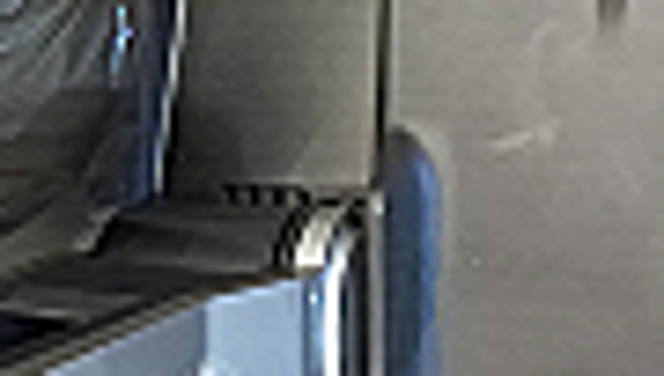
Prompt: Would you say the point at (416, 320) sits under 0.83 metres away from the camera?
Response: Yes

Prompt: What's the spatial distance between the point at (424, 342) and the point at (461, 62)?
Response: Around 16.7 centimetres

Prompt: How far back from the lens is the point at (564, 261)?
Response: Around 38.6 centimetres

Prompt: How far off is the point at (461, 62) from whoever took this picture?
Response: Around 40.5 centimetres

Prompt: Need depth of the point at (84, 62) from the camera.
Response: Around 31.9 centimetres

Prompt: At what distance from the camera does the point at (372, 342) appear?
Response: Around 36.9 centimetres

